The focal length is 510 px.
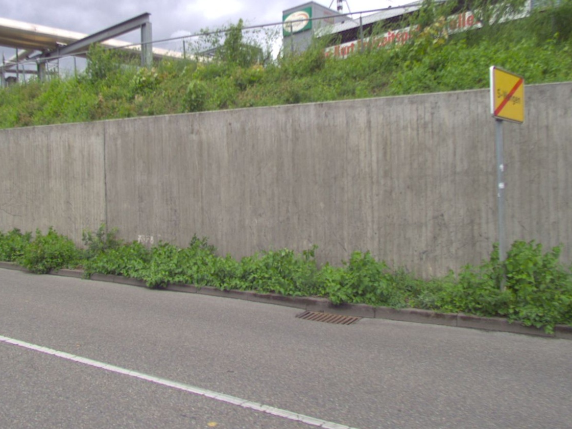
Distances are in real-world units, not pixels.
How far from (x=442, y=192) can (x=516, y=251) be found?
4.12 ft

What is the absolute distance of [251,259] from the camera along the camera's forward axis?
9613 mm

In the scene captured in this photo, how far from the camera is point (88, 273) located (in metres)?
9.92

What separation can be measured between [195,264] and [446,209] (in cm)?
417

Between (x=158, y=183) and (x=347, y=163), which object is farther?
(x=158, y=183)

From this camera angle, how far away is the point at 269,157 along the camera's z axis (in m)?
9.33

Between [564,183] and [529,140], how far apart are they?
2.27 feet

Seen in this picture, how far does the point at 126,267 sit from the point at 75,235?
343cm

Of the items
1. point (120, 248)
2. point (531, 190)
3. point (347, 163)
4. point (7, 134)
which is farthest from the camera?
point (7, 134)

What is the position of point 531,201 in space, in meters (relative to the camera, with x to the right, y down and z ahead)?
(3.32, -0.19, 7.54)

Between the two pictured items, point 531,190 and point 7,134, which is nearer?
point 531,190

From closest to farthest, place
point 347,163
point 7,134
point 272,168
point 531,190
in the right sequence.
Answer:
point 531,190 → point 347,163 → point 272,168 → point 7,134

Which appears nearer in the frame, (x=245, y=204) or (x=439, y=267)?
(x=439, y=267)

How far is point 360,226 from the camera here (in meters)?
8.66

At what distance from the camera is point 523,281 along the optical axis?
676 centimetres

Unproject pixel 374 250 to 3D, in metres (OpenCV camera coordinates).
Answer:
(1.39, 0.56, 8.55)

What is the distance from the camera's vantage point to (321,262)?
9012mm

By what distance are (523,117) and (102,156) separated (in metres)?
8.53

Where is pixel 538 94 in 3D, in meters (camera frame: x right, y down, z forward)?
(3.36, -1.59, 7.36)

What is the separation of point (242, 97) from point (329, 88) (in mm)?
2287

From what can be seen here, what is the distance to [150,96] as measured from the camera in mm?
13142

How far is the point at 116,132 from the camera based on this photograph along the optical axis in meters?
11.2

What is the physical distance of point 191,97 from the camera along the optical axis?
1191cm
